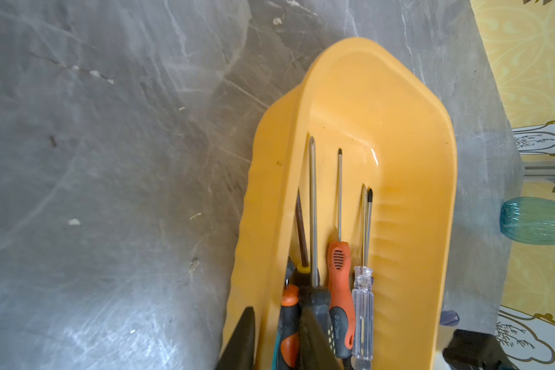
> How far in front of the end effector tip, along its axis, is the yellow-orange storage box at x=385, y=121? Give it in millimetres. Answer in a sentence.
The axial distance from the jaws to the yellow-orange storage box at x=385, y=121 is 129 millimetres.
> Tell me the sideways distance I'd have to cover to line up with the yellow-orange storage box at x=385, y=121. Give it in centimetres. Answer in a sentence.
The lateral move that lines the hand up with the yellow-orange storage box at x=385, y=121 is 9.2 centimetres to the right.
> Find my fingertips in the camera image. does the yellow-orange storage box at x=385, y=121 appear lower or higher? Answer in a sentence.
The yellow-orange storage box at x=385, y=121 is higher in the camera image.
